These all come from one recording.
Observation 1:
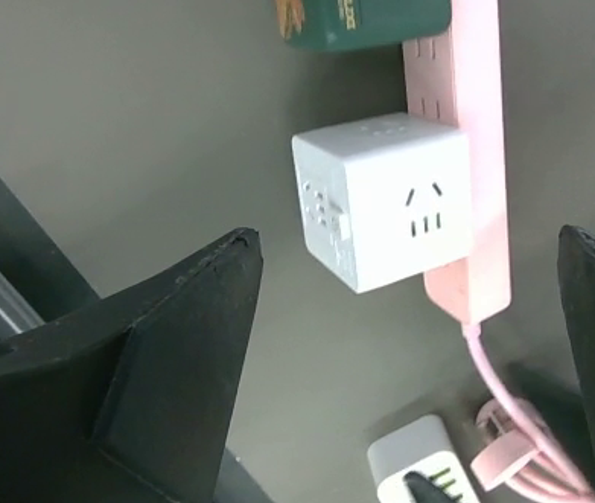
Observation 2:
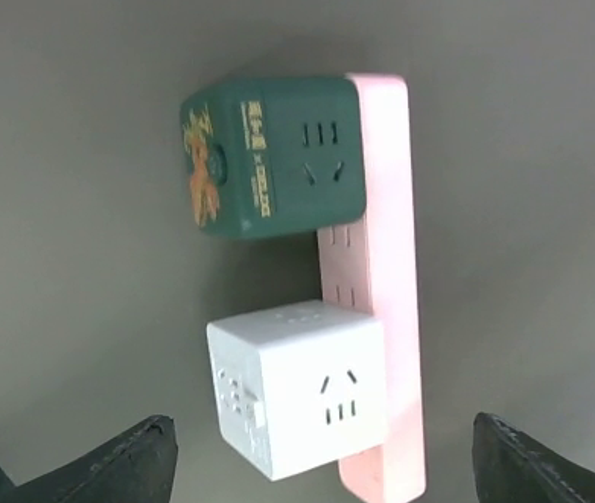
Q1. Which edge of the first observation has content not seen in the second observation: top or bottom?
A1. bottom

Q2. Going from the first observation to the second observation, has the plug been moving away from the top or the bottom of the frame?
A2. the top

